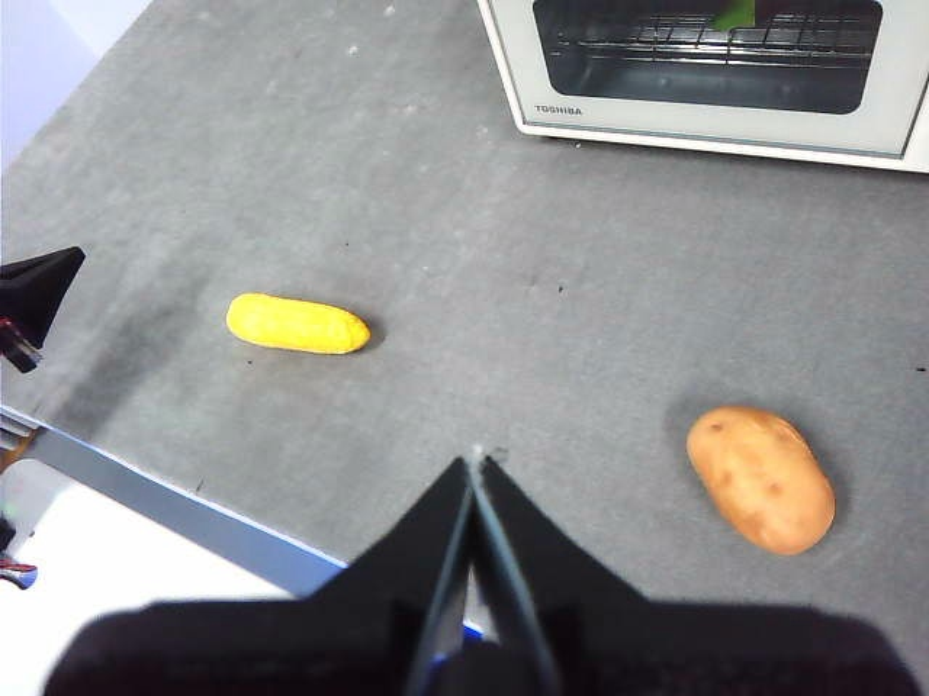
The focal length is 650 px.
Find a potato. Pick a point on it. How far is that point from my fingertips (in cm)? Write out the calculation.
Where the fingertips would meet: at (475, 472), depth: about 13.4 cm
Potato: at (759, 471), depth: about 36.0 cm
Forward = object depth - fingertip depth = 36.0 - 13.4 = 22.6 cm
Right of the fingertips: about 15.6 cm
Down from the fingertips: about 4.3 cm
Straight-line distance = sqrt(forward^2 + right^2 + down^2) = sqrt(22.6^2 + 15.6^2 + 4.3^2) = 27.8 cm
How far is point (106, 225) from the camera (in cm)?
72.7
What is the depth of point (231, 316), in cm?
55.7
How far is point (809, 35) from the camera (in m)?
0.43
